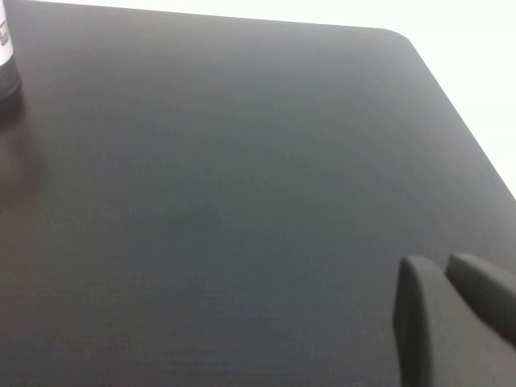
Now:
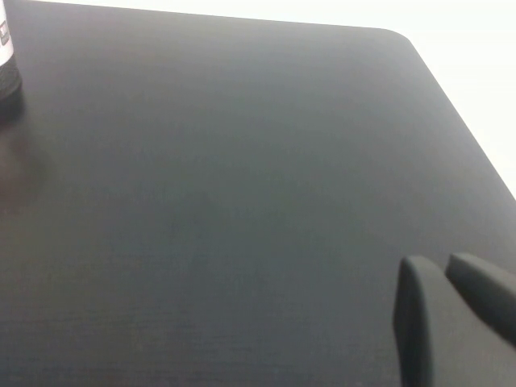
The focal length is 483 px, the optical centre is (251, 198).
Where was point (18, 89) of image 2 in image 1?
[18, 89]
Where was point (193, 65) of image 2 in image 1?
[193, 66]
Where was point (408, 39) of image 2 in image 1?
[408, 40]
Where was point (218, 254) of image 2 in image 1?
[217, 255]
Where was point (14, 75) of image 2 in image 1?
[14, 75]
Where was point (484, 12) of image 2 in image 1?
[484, 12]
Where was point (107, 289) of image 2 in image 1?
[107, 291]
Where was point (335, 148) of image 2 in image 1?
[335, 149]
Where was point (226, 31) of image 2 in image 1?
[226, 32]
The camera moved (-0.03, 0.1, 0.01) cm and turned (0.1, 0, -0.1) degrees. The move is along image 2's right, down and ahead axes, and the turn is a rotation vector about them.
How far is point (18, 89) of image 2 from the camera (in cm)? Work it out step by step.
In image 1: (18, 89)
Lens distortion: small
Without the rotation = (18, 89) rotated by (-0.1, 0, 0.1) degrees = (18, 89)
Shift in x = 18 - 18 = 0 px, too small to triangulate
Depth by eye ≈ 38.8 cm
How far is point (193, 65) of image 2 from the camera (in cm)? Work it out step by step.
In image 1: (193, 66)
Lens distortion: small
Without the rotation = (193, 66) rotated by (-0.1, 0, 0.1) degrees = (193, 67)
Shift in y = 67 - 65 = 2 px, too small to triangulate
Depth by eye ≈ 45.4 cm
